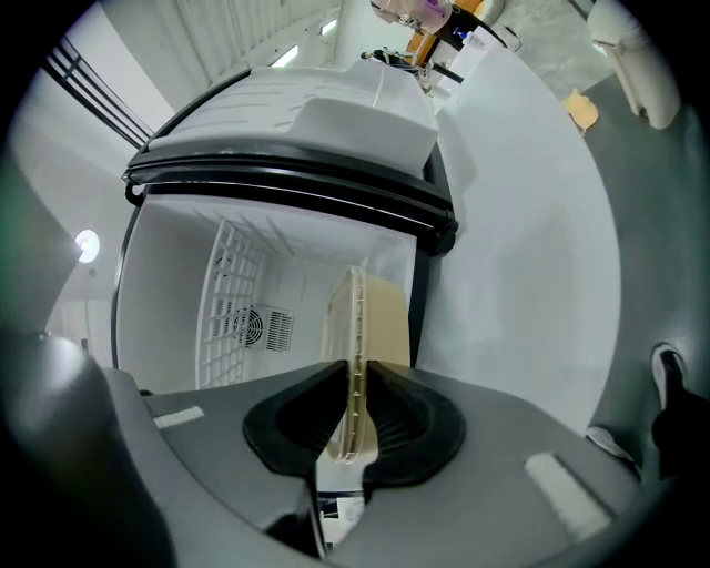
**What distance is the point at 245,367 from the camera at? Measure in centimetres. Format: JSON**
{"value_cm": 31.4}

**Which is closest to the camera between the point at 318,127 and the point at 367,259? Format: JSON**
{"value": "point at 318,127"}

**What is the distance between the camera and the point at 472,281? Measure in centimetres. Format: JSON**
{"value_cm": 16.5}

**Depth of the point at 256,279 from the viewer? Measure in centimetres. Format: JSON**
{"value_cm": 33.8}

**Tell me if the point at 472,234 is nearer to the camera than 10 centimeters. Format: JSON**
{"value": false}

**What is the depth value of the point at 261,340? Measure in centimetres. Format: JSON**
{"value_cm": 33.2}

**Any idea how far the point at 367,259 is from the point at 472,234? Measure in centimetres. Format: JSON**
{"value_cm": 16.2}

